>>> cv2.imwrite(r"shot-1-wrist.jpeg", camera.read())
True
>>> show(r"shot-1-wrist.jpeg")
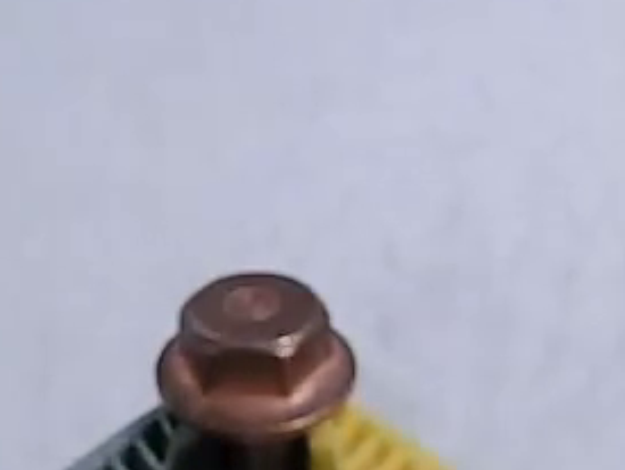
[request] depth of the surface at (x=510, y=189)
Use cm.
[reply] 31.3 centimetres
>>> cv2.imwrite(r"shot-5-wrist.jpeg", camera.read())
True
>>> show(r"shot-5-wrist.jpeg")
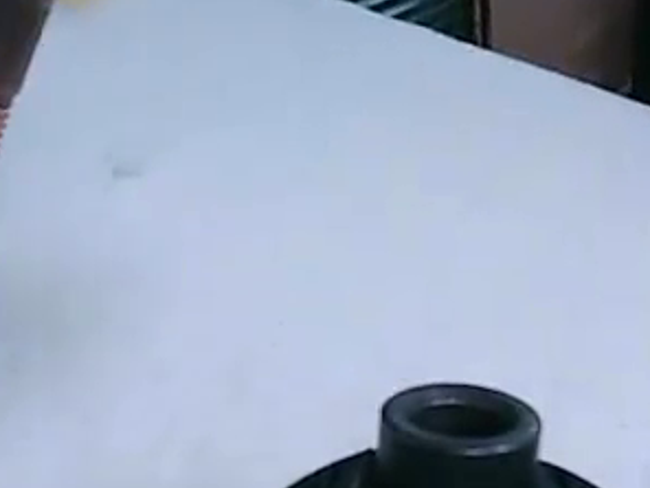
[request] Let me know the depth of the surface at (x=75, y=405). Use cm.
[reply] 29.7 centimetres
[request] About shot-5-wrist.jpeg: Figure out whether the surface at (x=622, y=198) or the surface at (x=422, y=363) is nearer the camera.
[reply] the surface at (x=422, y=363)
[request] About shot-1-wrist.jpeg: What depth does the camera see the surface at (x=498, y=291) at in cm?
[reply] 29.8 centimetres
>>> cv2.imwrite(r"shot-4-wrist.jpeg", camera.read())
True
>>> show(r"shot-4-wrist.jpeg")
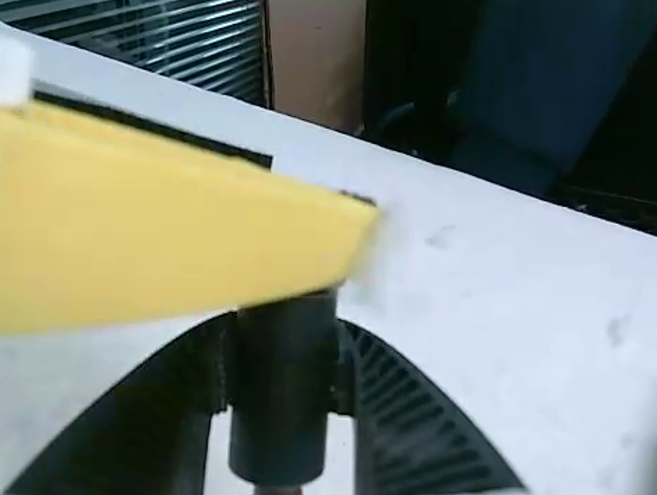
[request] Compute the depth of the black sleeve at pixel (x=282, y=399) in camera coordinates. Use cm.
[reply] 11.9 centimetres
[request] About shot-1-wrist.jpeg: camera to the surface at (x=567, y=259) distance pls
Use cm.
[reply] 30.3 centimetres
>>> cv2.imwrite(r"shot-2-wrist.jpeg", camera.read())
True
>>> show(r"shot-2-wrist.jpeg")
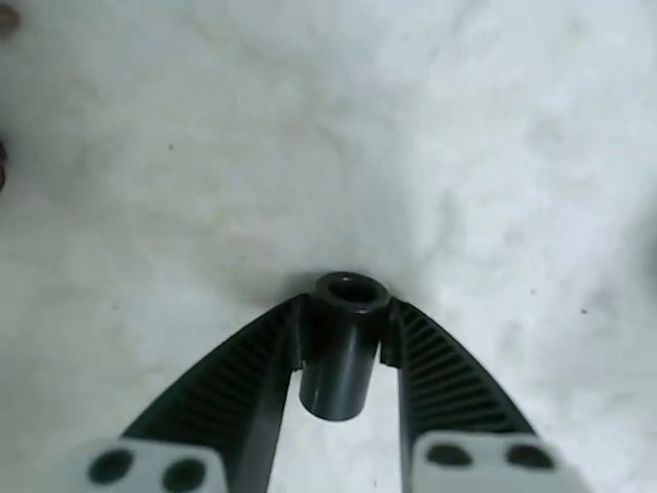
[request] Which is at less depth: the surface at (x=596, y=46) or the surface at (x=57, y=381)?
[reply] the surface at (x=596, y=46)
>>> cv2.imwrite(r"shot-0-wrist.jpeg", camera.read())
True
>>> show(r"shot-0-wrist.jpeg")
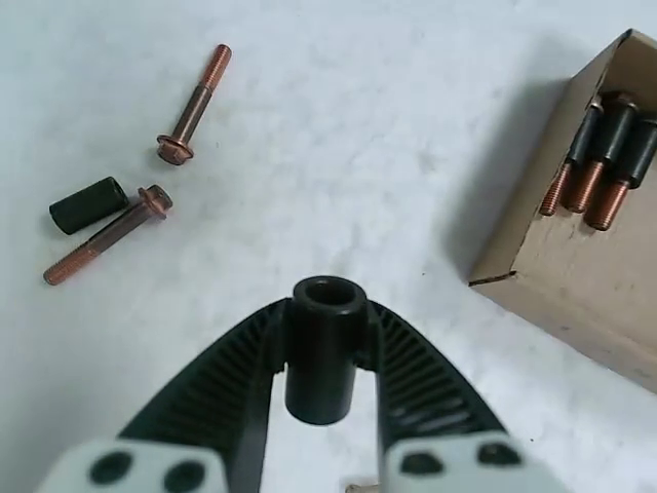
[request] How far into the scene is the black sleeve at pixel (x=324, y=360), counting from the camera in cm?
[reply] 12.3 centimetres
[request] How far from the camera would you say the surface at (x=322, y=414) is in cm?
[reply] 13.1 centimetres
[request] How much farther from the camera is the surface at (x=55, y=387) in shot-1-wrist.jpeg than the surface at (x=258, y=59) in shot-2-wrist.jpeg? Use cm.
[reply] 17.0 centimetres
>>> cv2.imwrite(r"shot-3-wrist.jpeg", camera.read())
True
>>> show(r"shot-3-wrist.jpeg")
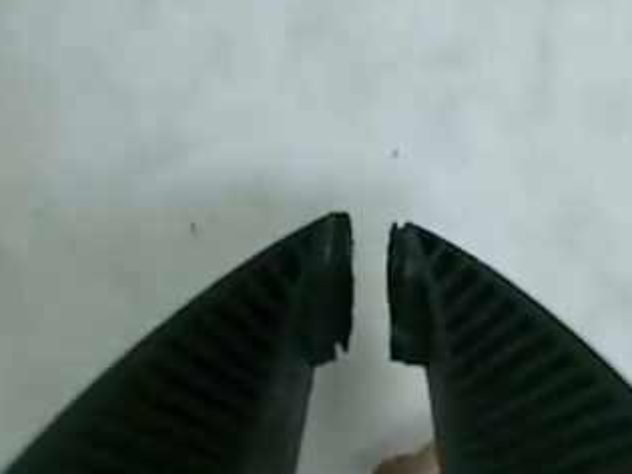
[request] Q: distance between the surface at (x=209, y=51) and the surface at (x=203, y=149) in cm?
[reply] 1.7 centimetres
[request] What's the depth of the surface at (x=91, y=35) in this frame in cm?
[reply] 15.9 centimetres
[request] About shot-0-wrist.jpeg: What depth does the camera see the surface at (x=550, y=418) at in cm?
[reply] 25.0 centimetres
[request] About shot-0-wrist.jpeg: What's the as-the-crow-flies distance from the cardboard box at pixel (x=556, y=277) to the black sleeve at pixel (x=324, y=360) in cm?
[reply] 19.0 centimetres
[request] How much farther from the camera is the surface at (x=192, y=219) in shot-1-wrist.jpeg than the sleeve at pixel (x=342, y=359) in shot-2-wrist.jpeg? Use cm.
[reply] 18.1 centimetres
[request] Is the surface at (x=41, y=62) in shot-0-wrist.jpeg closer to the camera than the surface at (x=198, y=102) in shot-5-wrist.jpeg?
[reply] yes
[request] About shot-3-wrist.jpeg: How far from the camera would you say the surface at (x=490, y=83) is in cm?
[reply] 15.2 centimetres
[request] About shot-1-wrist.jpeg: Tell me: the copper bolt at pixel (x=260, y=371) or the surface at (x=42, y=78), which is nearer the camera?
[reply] the copper bolt at pixel (x=260, y=371)
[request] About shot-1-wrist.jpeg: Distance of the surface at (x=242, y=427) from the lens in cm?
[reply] 10.7 centimetres
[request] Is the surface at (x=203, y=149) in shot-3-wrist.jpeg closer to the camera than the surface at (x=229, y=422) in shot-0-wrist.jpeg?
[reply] no
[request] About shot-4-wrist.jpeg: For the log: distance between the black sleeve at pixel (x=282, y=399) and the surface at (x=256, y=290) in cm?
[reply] 2.6 centimetres
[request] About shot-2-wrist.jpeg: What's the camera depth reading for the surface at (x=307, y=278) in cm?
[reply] 13.4 centimetres
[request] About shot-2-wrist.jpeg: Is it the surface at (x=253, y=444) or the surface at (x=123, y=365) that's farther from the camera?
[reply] the surface at (x=123, y=365)
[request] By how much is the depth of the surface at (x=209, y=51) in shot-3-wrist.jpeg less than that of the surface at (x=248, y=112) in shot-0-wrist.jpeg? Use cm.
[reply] 11.0 centimetres
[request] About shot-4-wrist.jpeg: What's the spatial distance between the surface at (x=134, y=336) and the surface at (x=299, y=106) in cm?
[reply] 82.9 centimetres
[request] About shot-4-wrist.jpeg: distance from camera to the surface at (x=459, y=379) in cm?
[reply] 29.3 centimetres
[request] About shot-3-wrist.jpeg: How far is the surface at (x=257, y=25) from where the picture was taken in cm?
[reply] 15.6 centimetres
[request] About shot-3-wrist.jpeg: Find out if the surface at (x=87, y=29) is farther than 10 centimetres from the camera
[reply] yes
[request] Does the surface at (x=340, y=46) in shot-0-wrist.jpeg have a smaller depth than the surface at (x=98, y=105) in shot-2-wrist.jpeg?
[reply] no
